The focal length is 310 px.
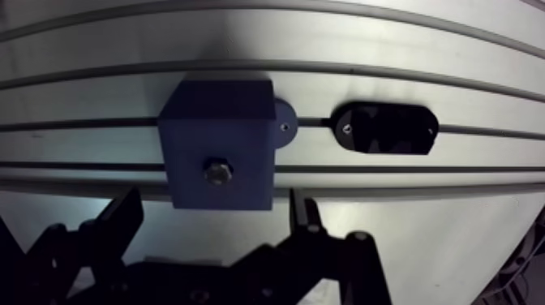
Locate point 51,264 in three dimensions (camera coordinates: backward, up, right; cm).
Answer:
(-10.2, -4.3, -9.2)

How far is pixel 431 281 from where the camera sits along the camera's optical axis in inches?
16.09

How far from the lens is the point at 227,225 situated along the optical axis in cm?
32.3

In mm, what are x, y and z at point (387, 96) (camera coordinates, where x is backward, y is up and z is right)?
(-252, 56, 102)

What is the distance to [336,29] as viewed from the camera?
220 mm

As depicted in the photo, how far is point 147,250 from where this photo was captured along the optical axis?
0.347m

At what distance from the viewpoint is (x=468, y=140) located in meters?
0.280

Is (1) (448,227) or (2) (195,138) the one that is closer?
(2) (195,138)

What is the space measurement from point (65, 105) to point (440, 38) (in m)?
0.344

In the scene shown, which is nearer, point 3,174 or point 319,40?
point 319,40

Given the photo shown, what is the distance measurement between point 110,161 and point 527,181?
517mm

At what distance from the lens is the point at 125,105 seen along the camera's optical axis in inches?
9.82

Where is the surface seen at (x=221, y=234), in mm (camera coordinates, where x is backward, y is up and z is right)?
(-330, -80, -52)

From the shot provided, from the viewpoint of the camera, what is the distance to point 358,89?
0.249 metres

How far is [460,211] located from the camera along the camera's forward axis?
0.323 meters

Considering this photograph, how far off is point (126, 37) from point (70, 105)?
9.1 cm

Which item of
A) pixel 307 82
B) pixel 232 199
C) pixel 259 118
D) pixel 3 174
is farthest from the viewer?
pixel 3 174

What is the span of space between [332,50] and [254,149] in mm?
104

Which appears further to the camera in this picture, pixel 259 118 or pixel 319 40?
pixel 319 40

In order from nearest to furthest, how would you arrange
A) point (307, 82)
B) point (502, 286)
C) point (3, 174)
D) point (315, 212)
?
point (315, 212) < point (307, 82) < point (3, 174) < point (502, 286)

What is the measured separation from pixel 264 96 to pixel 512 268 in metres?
0.532

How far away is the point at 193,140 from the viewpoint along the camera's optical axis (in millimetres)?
193

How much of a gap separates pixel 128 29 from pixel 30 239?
34.1 cm
